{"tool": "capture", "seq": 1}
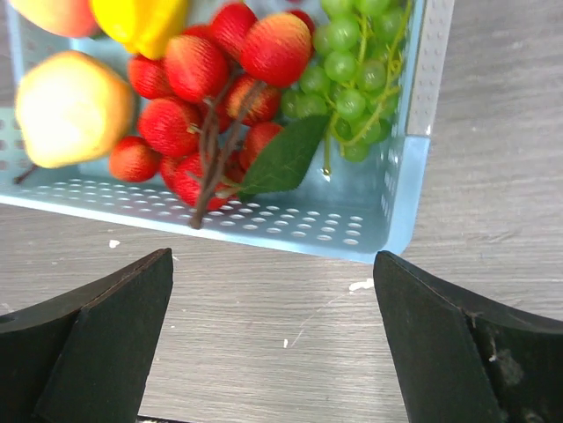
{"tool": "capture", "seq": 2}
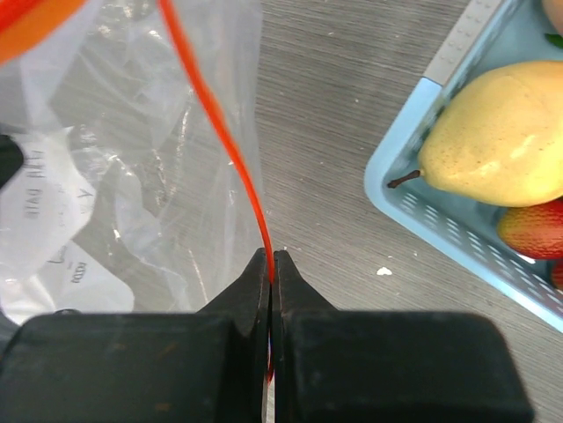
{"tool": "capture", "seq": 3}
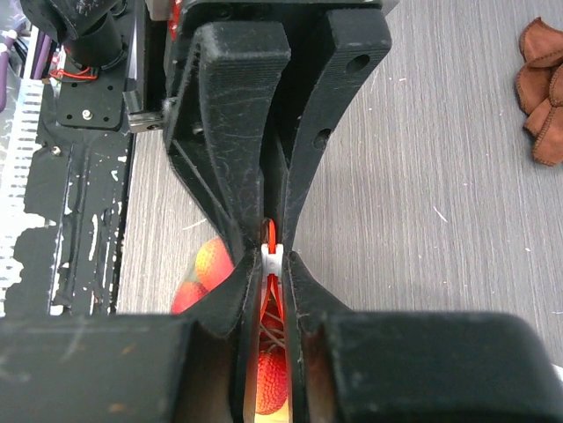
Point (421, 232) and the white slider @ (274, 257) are 13.0 inches apart.
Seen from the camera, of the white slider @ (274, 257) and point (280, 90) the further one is the white slider @ (274, 257).
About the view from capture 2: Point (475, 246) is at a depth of 7.8 inches.
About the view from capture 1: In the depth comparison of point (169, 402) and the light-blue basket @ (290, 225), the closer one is the light-blue basket @ (290, 225).
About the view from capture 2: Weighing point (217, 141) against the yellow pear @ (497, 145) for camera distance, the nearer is the yellow pear @ (497, 145).
